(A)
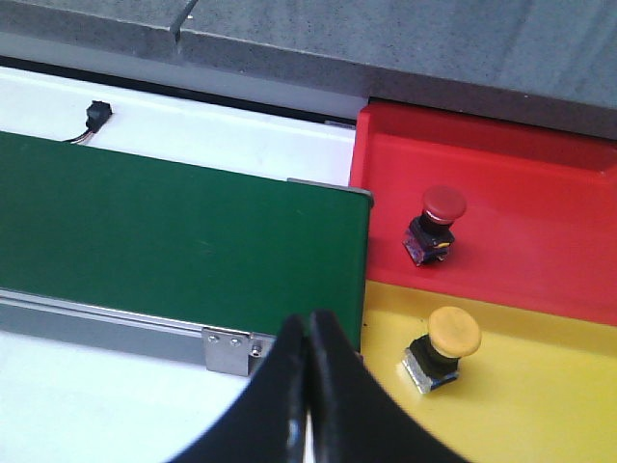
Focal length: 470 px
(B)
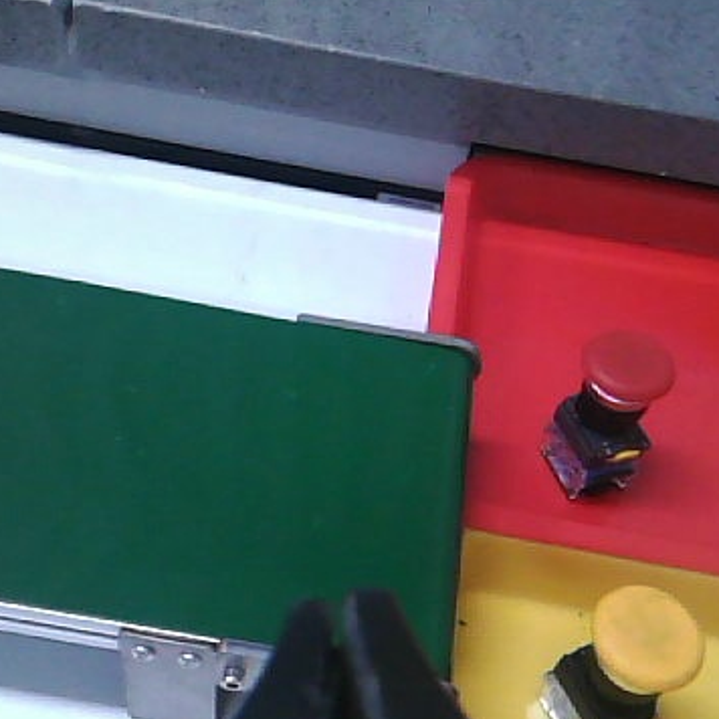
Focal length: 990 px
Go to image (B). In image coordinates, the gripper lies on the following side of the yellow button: left.
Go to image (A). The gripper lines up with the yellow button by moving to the right.
